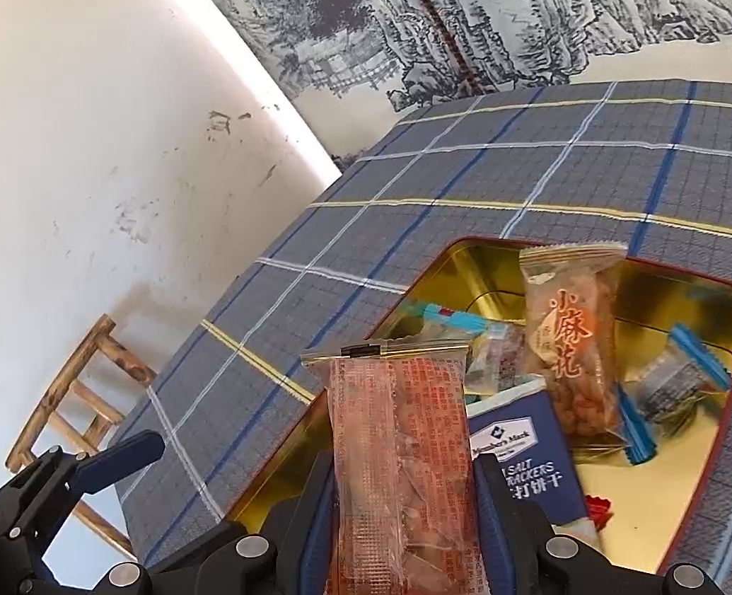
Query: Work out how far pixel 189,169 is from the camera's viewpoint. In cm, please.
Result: Close to 96.6 cm.
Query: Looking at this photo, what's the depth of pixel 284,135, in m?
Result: Its depth is about 1.091 m.
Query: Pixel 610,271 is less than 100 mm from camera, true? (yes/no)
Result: no
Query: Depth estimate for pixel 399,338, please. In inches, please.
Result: Estimated at 9.6 in.
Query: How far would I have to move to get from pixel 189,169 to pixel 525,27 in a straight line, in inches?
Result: That's roughly 31.0 in.
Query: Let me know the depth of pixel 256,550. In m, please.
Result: Estimated at 0.070 m.
